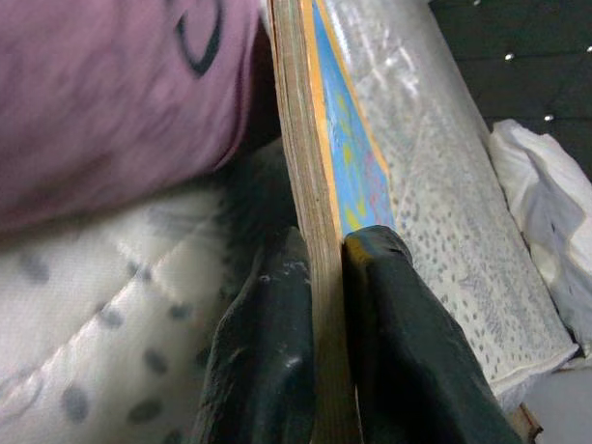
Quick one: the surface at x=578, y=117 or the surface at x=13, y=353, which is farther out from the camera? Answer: The surface at x=578, y=117
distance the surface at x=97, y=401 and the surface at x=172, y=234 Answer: Roughly 4.9 cm
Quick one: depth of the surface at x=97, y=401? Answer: Roughly 9.0 cm
